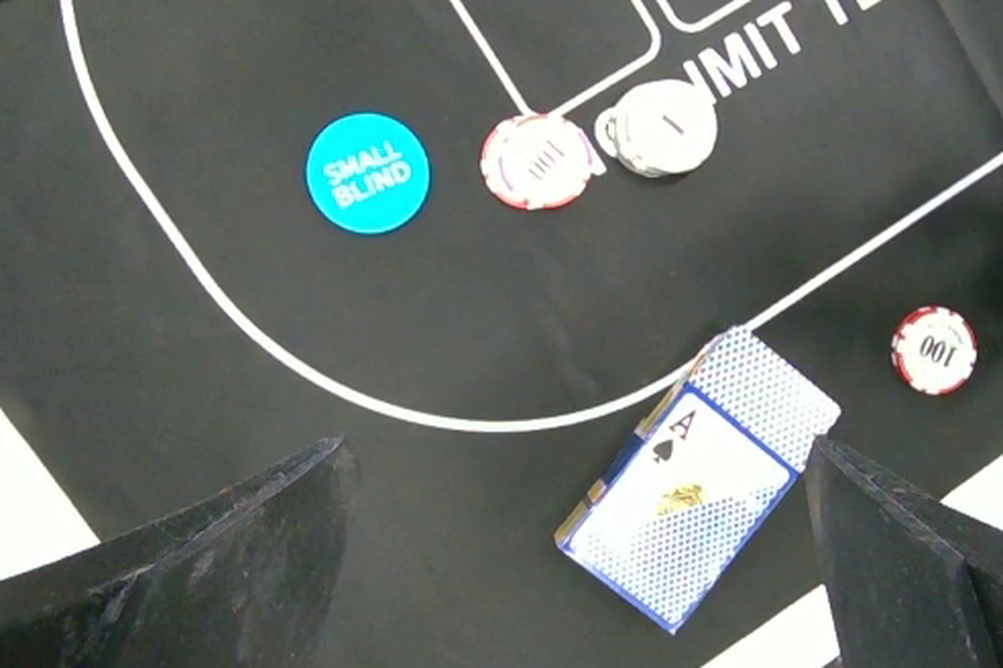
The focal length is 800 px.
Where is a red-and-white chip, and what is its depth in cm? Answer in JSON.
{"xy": [936, 351], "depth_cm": 37.2}
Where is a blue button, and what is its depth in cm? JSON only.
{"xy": [367, 168], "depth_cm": 33.5}
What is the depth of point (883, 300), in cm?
37.5
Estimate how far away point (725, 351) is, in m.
0.343
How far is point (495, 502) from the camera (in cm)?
35.2
